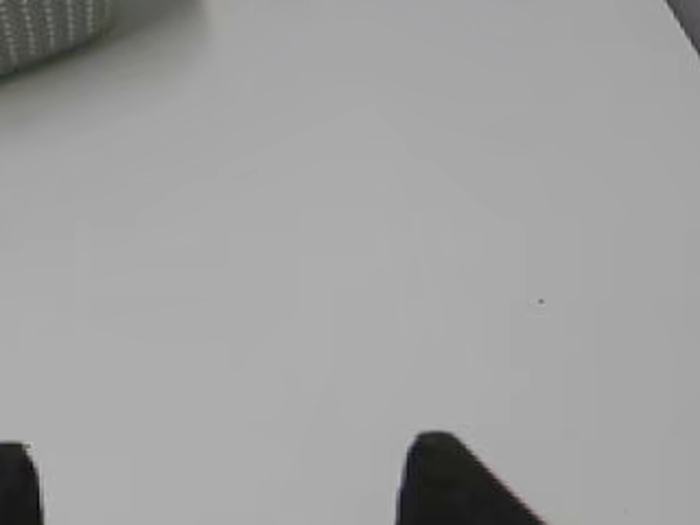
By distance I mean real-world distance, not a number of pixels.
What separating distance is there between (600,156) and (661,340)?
93 millimetres

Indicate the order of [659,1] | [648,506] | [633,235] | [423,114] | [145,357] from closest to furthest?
[648,506]
[145,357]
[633,235]
[423,114]
[659,1]

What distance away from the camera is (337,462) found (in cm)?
37.1

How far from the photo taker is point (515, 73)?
0.497 m

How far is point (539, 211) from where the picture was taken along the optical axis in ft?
1.463

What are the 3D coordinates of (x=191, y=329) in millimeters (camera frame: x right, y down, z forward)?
(-60, 25, 404)

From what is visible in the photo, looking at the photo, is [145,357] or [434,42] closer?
[145,357]

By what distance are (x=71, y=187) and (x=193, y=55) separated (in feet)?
0.311

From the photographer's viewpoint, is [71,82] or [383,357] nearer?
[383,357]

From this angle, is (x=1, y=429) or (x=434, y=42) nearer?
(x=1, y=429)

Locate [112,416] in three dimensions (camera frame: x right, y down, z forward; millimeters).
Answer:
(-85, 56, 379)

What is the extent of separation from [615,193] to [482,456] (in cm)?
13.7

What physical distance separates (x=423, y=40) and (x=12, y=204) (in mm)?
204

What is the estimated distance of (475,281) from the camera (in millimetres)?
423

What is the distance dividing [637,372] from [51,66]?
0.292 metres

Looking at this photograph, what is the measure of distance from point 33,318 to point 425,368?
5.93 inches

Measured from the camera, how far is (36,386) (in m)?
0.386

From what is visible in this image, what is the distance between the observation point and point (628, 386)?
39.5 cm

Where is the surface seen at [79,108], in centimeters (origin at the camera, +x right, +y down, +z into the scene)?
(-12.2, -7.0, 47.8)

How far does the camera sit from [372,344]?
402 mm

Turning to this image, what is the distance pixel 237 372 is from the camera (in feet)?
1.287

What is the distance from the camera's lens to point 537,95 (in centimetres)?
48.8

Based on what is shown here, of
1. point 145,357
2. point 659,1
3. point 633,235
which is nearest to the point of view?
point 145,357
